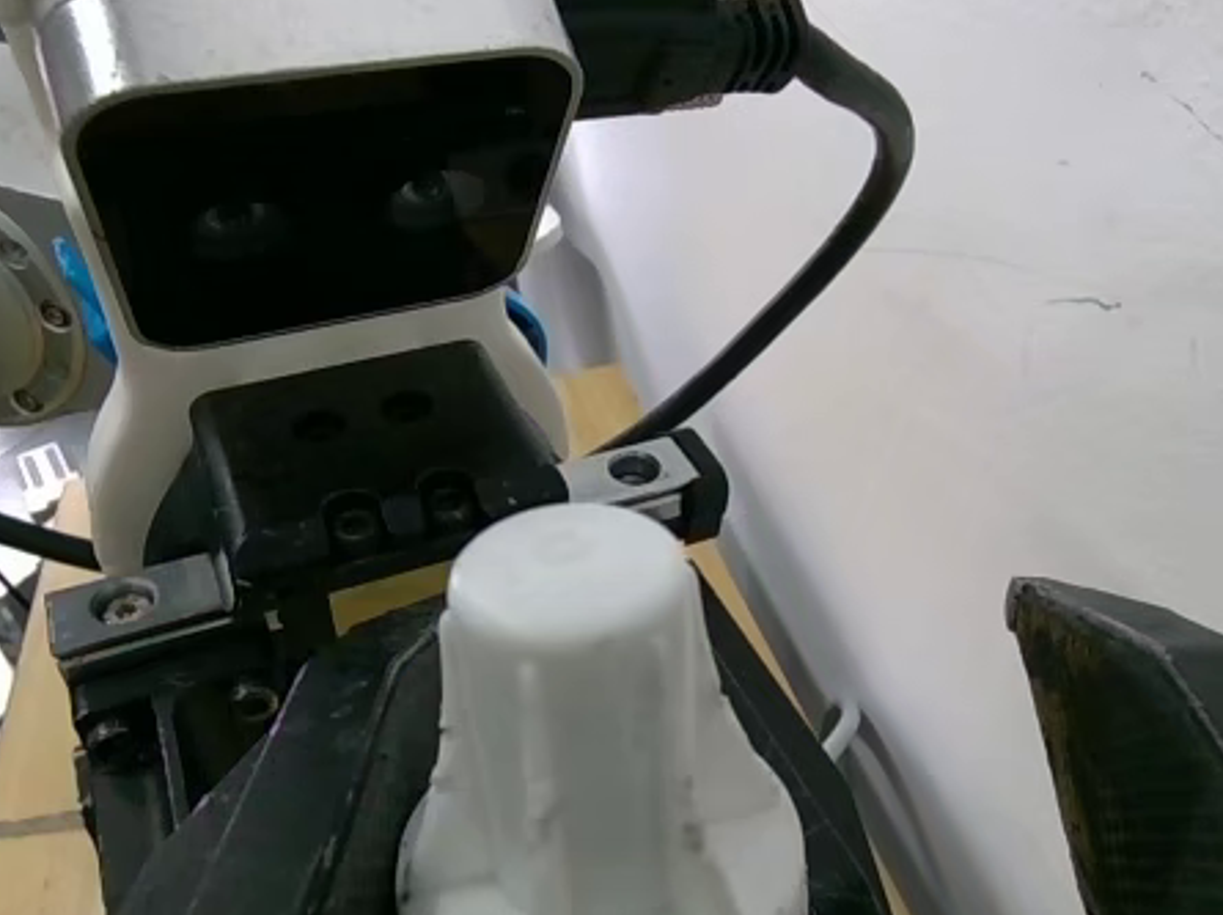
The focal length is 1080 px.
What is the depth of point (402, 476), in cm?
11.9
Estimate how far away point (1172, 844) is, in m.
0.074
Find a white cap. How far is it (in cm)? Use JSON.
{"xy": [600, 883], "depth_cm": 6.4}
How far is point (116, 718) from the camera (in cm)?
11.6
